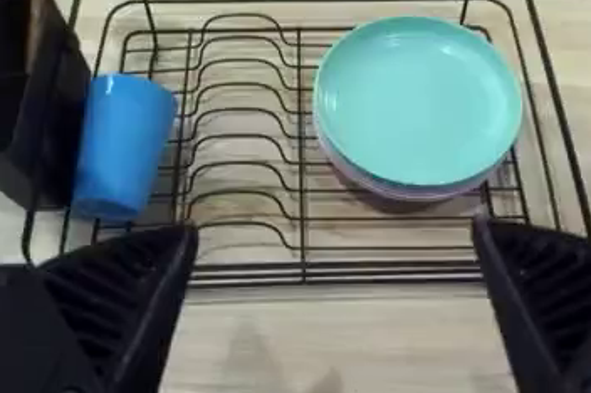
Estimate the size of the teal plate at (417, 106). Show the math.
Physical span ≈ 17.4 cm
Edge pixels: (314, 101), (521, 101)
Apparent span = 521 - 314 = 207 px
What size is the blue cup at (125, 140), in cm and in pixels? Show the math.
Physical span ≈ 11.6 cm
Edge pixels: (114, 221), (135, 76)
Apparent span = √((135 - 114)² + (221 - 76)²) = 147 px
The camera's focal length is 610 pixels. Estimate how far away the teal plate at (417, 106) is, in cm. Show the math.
Depth = focal length · physical span / apparent span = 610 · 17.4 / 207 = 51.3 cm
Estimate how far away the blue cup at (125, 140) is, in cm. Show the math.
Depth = focal length · physical span / apparent span = 610 · 11.6 / 147 = 48.1 cm
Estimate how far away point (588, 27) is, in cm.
64.5
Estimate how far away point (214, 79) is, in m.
0.606
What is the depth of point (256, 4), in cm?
65.6
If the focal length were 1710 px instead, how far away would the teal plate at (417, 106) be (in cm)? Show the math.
Depth = focal length · physical span / apparent span = 1710 · 17.4 / 207 = 143.7 cm
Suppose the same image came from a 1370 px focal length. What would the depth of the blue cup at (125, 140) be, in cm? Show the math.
Depth = focal length · physical span / apparent span = 1370 · 11.6 / 147 = 108.1 cm
